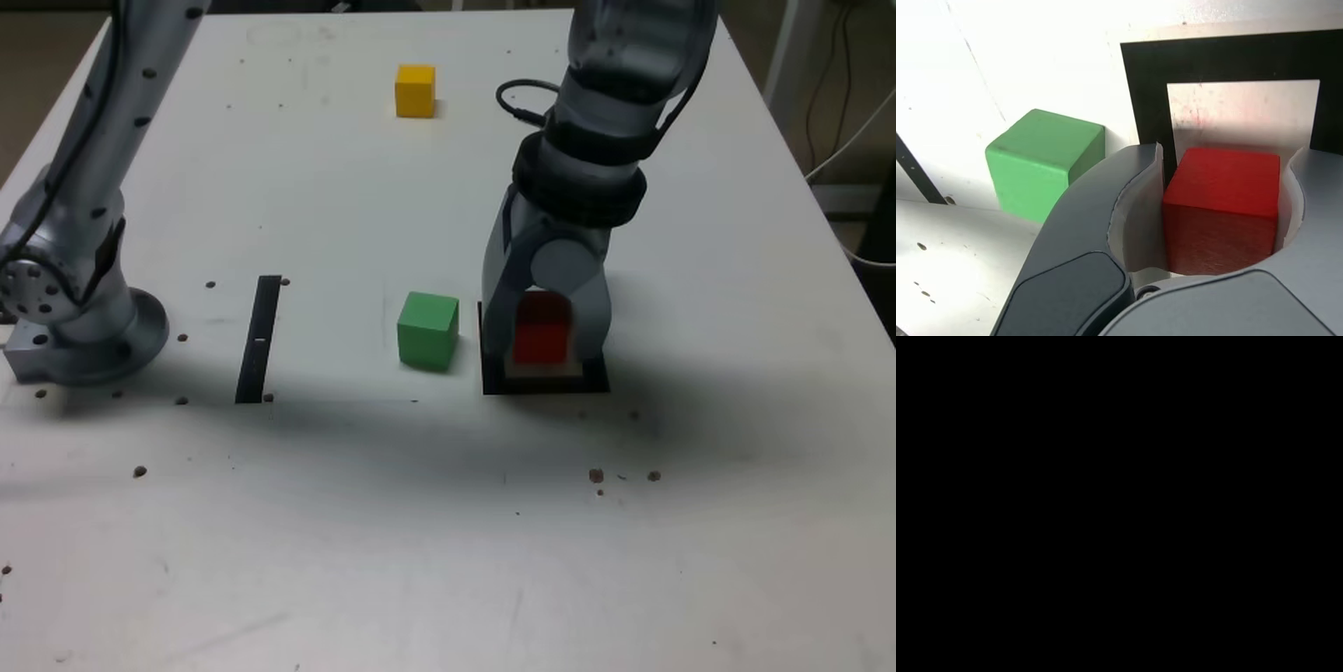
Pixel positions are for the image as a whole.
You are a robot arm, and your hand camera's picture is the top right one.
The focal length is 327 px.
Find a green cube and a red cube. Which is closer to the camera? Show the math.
Green cube: at (1045, 163), depth ≈ 13.8 cm
Red cube: at (1223, 208), depth ≈ 10.9 cm
Depths: 10.9 < 13.8
Answer: red cube
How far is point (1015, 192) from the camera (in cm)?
15.2
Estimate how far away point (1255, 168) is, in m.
0.125
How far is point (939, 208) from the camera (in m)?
0.258
